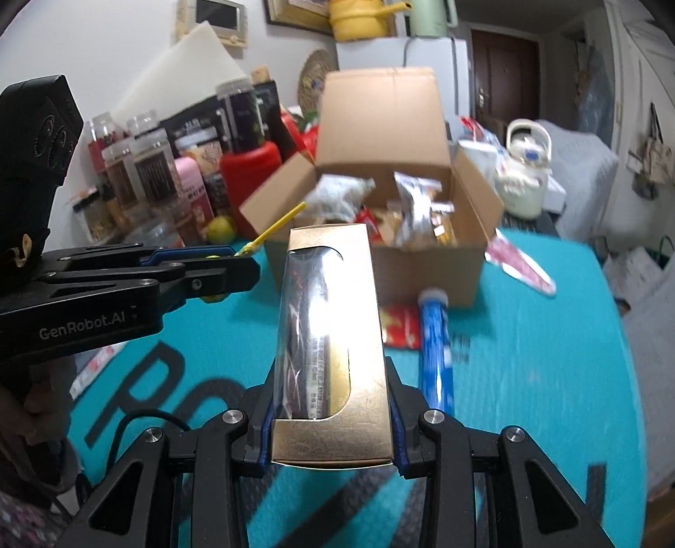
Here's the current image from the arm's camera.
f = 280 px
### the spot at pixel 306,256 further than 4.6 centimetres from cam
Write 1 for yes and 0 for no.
1

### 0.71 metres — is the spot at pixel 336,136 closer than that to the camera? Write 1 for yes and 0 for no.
1

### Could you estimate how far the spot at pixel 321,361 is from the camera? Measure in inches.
about 3.4 inches

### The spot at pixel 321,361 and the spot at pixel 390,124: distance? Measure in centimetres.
about 45.9 centimetres

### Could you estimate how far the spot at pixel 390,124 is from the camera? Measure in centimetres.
about 42.9 centimetres

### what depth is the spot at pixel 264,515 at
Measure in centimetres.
about 13.9 centimetres

